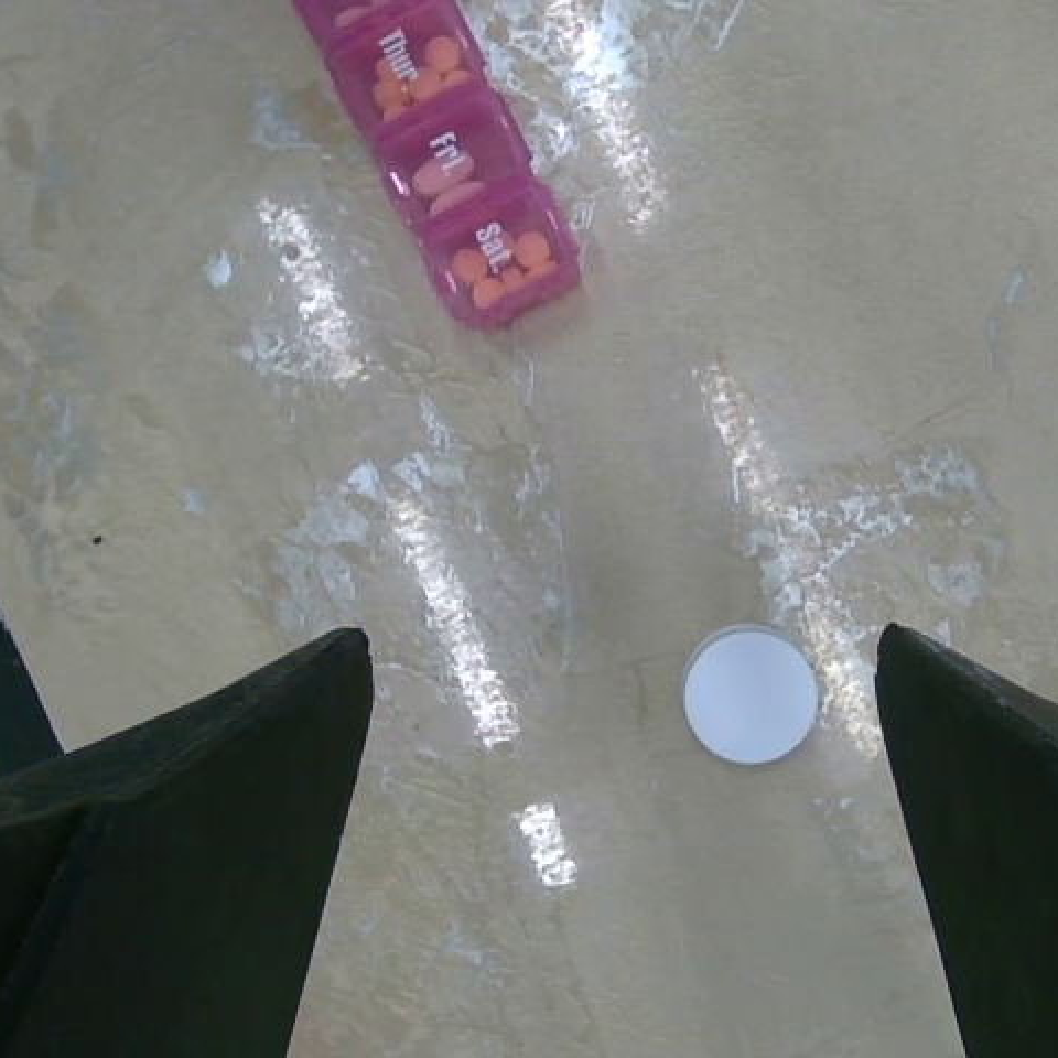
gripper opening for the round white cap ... 1.5 in
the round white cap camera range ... 9.8 in
